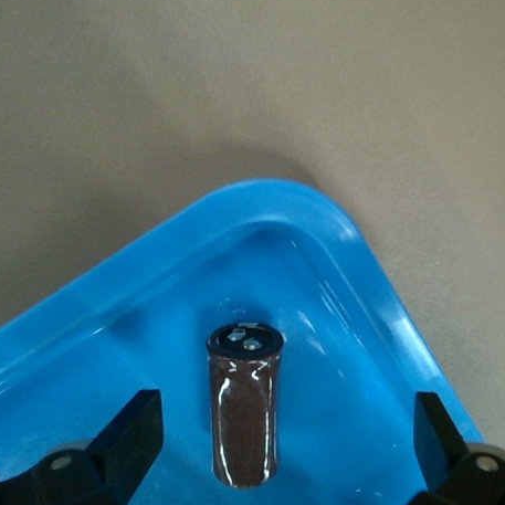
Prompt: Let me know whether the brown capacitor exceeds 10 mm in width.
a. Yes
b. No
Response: a.

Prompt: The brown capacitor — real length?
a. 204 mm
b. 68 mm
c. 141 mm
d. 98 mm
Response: b.

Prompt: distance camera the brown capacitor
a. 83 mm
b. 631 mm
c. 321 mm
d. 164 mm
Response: d.

